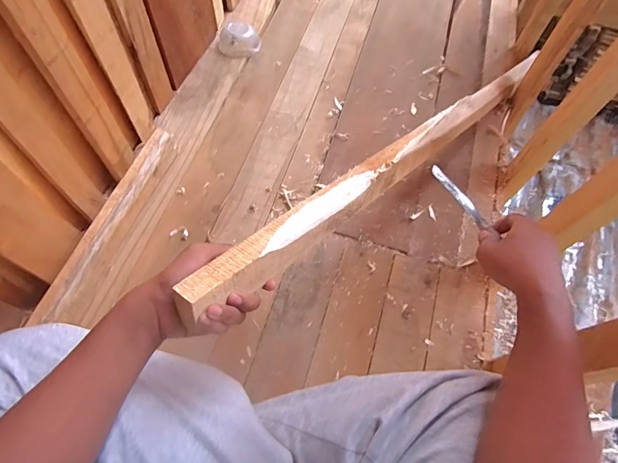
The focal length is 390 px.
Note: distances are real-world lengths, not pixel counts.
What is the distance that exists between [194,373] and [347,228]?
35.5cm

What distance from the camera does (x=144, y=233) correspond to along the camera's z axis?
686 mm

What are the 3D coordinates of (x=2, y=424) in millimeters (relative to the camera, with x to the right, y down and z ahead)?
(-271, 171, 342)

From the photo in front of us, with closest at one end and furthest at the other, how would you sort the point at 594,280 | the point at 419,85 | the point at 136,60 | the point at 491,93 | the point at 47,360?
the point at 47,360 → the point at 136,60 → the point at 491,93 → the point at 419,85 → the point at 594,280

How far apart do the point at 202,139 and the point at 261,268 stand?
454 millimetres

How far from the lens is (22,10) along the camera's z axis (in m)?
0.449

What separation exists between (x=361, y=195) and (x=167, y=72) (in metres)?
0.515

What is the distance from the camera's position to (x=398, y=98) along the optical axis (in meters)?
0.856

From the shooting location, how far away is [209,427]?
17.56 inches

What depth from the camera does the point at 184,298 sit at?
0.371 m

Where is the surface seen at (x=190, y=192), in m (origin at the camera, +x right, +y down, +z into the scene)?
(-0.222, -0.073, 0.724)

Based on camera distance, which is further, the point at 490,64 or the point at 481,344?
the point at 490,64

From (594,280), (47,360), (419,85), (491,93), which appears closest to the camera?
(47,360)

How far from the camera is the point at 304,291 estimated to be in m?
0.659

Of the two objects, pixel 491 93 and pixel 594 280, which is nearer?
pixel 491 93

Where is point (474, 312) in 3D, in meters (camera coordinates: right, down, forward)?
(0.281, 0.139, 0.659)

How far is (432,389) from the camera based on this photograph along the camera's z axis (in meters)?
0.425

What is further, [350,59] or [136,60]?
[350,59]

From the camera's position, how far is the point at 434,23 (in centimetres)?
96.9

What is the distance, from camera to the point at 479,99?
75.9 cm

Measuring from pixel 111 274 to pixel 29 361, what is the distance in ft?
0.847

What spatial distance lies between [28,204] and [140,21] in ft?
1.195

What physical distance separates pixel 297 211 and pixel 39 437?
329 millimetres
